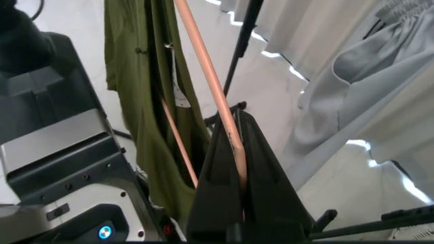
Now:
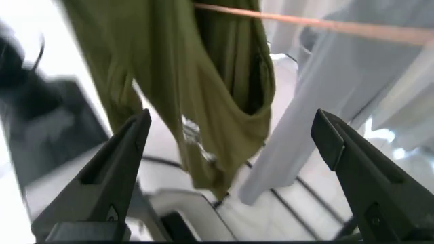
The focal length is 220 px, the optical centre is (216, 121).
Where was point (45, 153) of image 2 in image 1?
[29, 106]
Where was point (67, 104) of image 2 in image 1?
[58, 60]
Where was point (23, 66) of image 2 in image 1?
[14, 8]
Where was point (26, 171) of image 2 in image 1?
[5, 121]
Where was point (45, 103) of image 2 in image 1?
[34, 53]
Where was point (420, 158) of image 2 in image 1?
[389, 170]
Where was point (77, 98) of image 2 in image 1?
[69, 55]
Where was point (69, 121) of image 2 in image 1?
[58, 77]
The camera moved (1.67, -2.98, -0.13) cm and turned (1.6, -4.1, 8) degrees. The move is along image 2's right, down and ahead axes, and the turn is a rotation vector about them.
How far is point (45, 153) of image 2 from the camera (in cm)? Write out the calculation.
In image 1: (29, 106)
Lens distortion: too large to triangulate
Depth ≈ 37.3 cm
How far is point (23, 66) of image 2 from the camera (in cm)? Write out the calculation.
In image 1: (14, 8)
Lens distortion: too large to triangulate
Depth ≈ 35.5 cm
